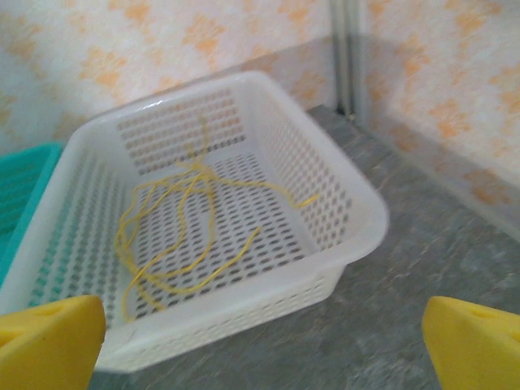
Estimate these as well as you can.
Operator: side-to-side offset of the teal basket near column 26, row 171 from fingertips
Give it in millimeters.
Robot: left by 303
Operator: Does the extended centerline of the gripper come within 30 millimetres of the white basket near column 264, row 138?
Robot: no
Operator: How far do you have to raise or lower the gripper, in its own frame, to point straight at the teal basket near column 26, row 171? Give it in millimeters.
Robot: down by 78
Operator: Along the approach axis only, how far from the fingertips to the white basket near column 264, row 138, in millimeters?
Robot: 357
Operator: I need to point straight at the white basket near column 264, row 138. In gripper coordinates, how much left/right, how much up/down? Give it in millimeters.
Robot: right by 1 / down by 52
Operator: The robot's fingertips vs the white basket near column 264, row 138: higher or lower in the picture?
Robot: lower
